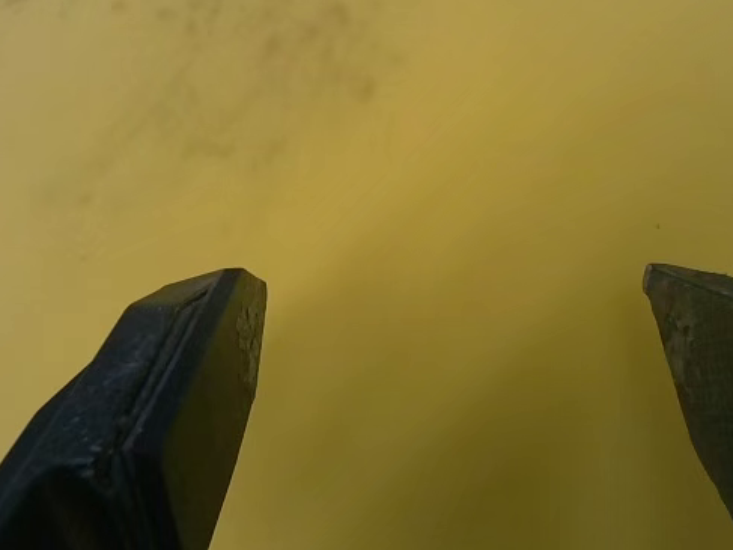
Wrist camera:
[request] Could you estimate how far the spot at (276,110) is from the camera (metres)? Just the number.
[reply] 0.160
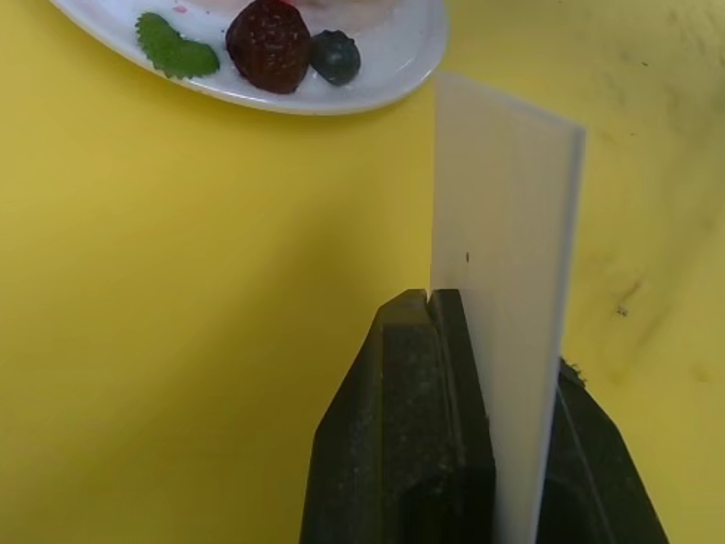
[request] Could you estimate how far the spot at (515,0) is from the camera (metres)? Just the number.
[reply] 0.228
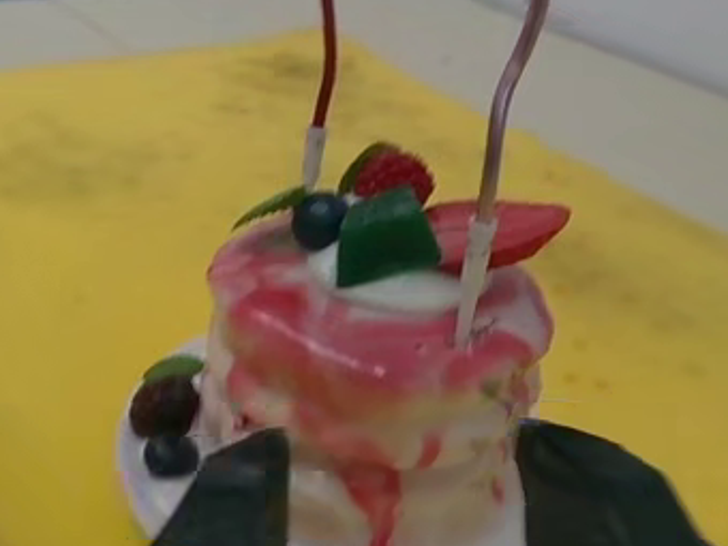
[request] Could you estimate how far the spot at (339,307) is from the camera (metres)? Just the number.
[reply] 0.178
